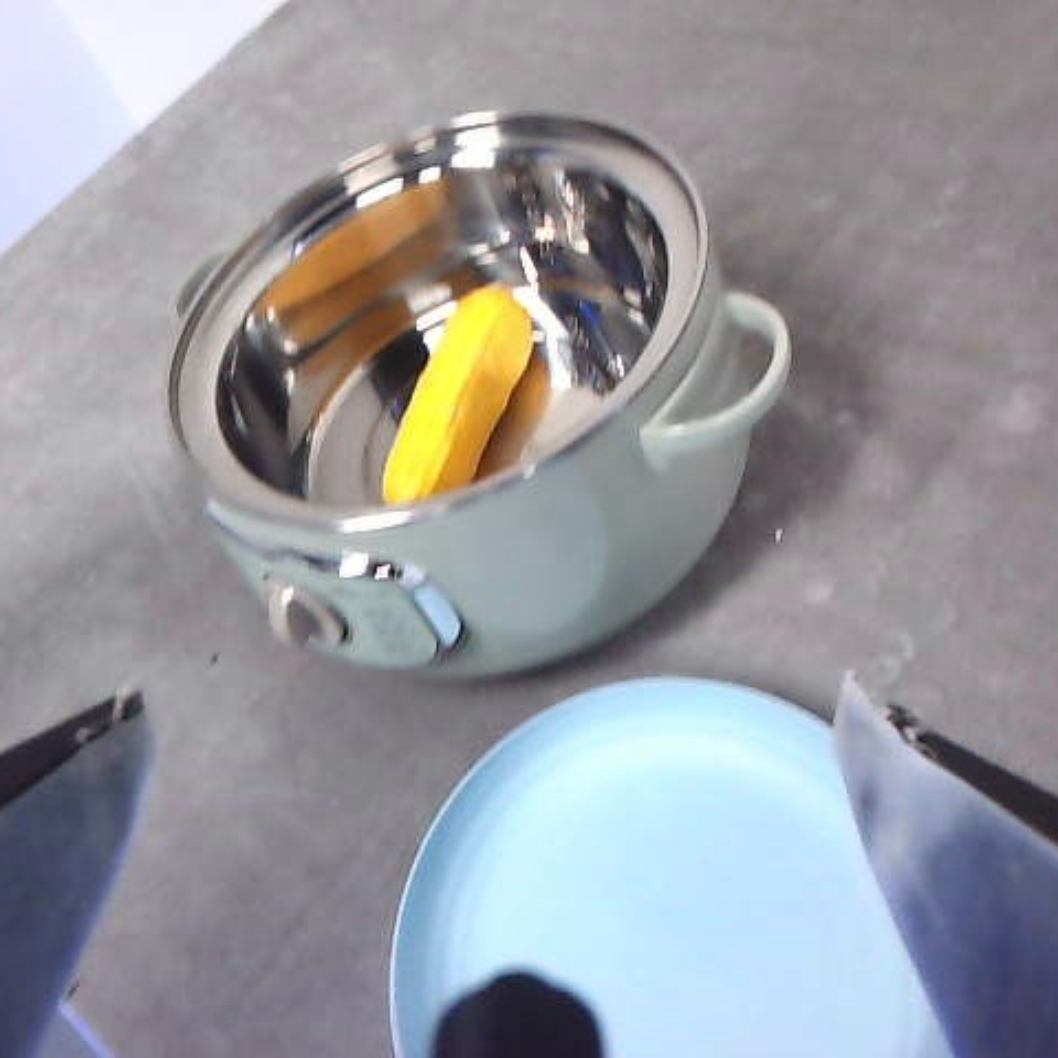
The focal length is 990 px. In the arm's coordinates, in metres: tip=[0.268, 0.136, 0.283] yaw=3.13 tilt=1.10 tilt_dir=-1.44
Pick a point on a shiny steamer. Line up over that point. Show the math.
Shiny steamer: at (508, 563)
Where the gripper would land: below the image
Error right in the image ~ -0.041 m
Error up in the image ~ 0.160 m
Image right, in the arm's axes = (cos(yaw), sin(yaw)) = (cos(3.13), sin(3.13)) = (-1.000, 0.012)
Image up, in the arm's axes = (-sin(yaw), cos(yaw)) = (-0.012, -1.000)
Move = error right * image right + error up * image up = -0.041 * (-1.000, 0.012) + 0.160 * (-0.012, -1.000) = (0.039, -0.160) m
New position = tip + move = (0.268, 0.136) + (0.039, -0.160) = (0.307, -0.024) m
Distance to move = sqrt(0.039**2 + (-0.160)**2) = 0.165 m
Already lined up (within 0.02 m)? 0.165 >= 0.02, so no
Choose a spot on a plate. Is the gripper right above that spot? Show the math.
Plate: at (664, 880)
Where the gripper would land: below the image
Error right in the image ~ -0.004 m
Error up in the image ~ 0.076 m
Image right, in the arm's axes = (cos(yaw), sin(yaw)) = (cos(3.13), sin(3.13)) = (-1.000, 0.012)
Image up, in the arm's axes = (-sin(yaw), cos(yaw)) = (-0.012, -1.000)
Move = error right * image right + error up * image up = -0.004 * (-1.000, 0.012) + 0.076 * (-0.012, -1.000) = (0.003, -0.076) m
New position = tip + move = (0.268, 0.136) + (0.003, -0.076) = (0.271, 0.060) m
Distance to move = sqrt(0.003**2 + (-0.076)**2) = 0.076 m
Lined up (within 0.02 m)? 0.076 >= 0.02, so no
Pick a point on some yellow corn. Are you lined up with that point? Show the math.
Yellow corn: at (457, 397)
Where the gripper would land: below the image
Error right in the image ~ -0.066 m
Error up in the image ~ 0.267 m
Image right, in the arm's axes = (cos(yaw), sin(yaw)) = (cos(3.13), sin(3.13)) = (-1.000, 0.012)
Image up, in the arm's axes = (-sin(yaw), cos(yaw)) = (-0.012, -1.000)
Move = error right * image right + error up * image up = -0.066 * (-1.000, 0.012) + 0.267 * (-0.012, -1.000) = (0.063, -0.268) m
New position = tip + move = (0.268, 0.136) + (0.063, -0.268) = (0.331, -0.132) m
Distance to move = sqrt(0.063**2 + (-0.268)**2) = 0.275 m
Lined up (within 0.02 m)? 0.275 >= 0.02, so no
